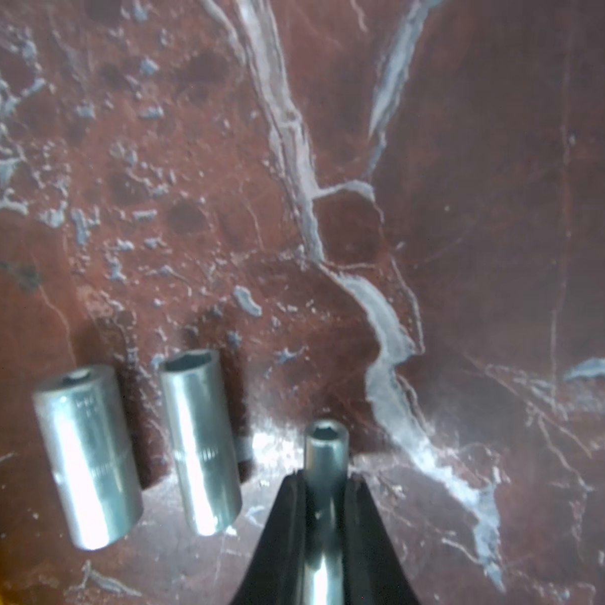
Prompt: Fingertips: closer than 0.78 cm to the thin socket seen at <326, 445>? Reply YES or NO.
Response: NO

